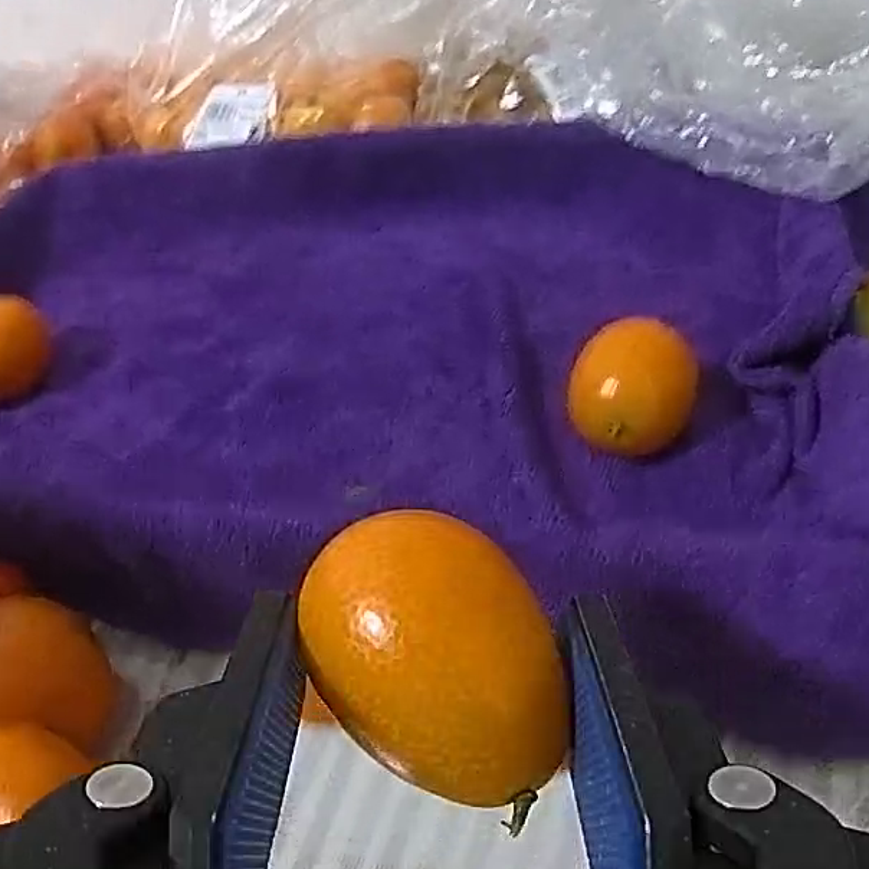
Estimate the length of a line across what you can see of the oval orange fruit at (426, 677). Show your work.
Physical size ~ 3.0 cm
Opposite edges: (365, 752), (517, 569)
Size in pixels = sqrt((517 - 365)**2 + (752 - 569)**2) = 238 px
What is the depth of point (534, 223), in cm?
31.9
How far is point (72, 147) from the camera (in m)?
0.47
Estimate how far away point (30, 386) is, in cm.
28.8
